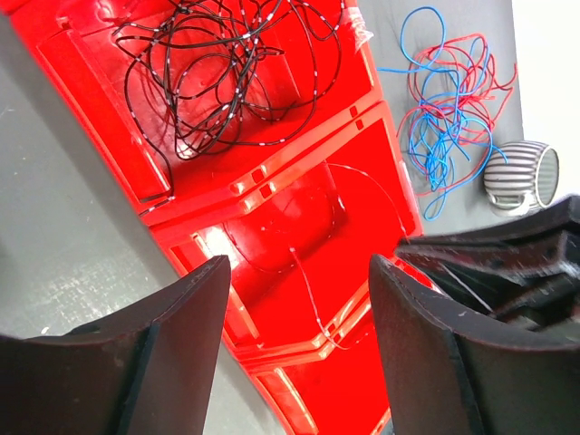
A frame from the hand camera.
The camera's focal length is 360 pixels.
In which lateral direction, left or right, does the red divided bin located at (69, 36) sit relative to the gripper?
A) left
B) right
A) left
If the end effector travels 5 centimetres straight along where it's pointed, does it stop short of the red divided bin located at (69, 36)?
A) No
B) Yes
B) Yes
